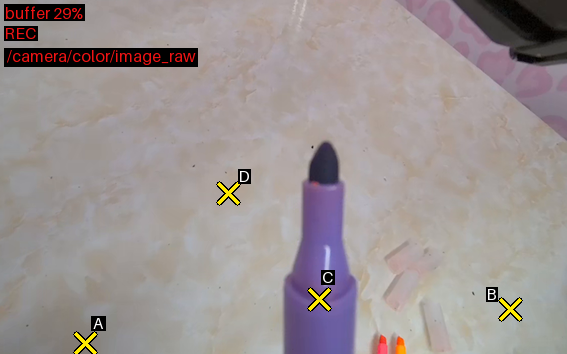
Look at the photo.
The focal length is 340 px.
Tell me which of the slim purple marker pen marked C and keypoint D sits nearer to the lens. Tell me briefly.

The slim purple marker pen marked C sits closer.

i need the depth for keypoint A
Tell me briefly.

Roughly 9.5 in.

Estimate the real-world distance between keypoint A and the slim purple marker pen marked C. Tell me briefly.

That's roughly 9.5 in.

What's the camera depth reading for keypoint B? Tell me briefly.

12.2 in.

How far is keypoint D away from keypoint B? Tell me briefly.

11.5 in or so.

